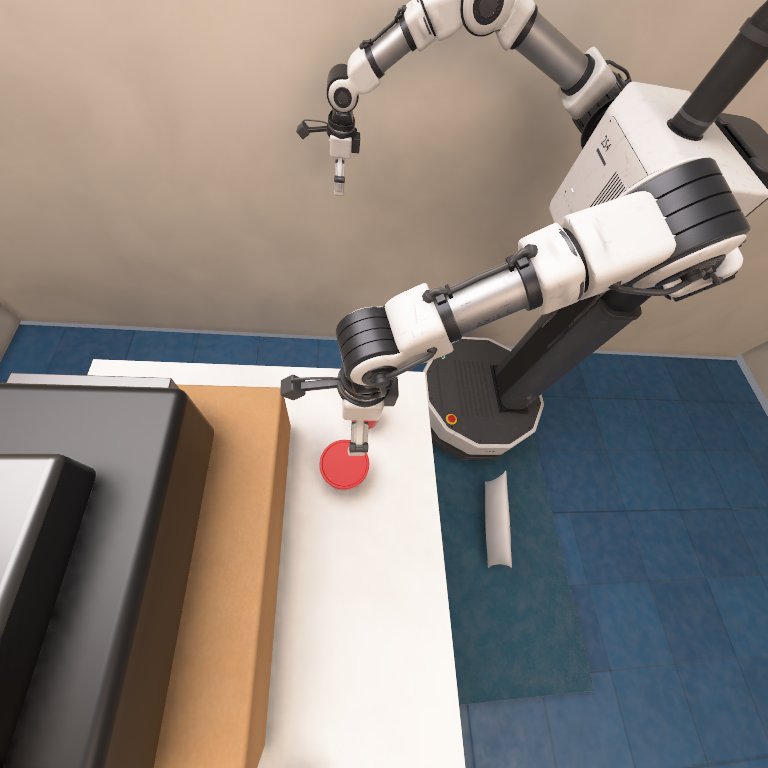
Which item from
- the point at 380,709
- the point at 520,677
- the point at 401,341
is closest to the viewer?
the point at 401,341

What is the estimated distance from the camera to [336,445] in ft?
2.778

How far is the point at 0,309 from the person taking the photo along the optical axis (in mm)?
1614

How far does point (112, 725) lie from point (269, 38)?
1.252 meters

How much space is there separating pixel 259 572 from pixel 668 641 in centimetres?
184.4

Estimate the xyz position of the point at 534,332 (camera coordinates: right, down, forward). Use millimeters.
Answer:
(556, -190, 1334)

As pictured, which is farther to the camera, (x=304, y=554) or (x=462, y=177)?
(x=462, y=177)

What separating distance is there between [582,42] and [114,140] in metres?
1.269

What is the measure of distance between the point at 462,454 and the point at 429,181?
1.088m

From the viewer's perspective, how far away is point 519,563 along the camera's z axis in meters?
1.544

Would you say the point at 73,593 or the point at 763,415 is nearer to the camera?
the point at 73,593

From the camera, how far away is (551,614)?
57.98 inches

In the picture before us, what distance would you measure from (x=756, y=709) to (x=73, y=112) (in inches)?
122.93

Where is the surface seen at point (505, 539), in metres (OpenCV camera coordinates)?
(0.465, 0.595, 1.381)

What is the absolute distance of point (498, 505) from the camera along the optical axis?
145.9cm

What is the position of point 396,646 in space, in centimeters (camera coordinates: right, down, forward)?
(2.6, 54.4, 74.8)

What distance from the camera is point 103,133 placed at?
1.014 metres

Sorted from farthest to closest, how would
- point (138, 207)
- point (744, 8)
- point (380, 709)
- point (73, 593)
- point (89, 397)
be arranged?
point (138, 207) > point (744, 8) > point (380, 709) > point (89, 397) > point (73, 593)

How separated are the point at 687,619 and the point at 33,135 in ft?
9.574

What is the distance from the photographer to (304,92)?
0.946m

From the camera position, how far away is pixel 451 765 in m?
0.677

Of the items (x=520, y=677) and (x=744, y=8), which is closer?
(x=744, y=8)

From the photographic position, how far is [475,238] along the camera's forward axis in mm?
1394
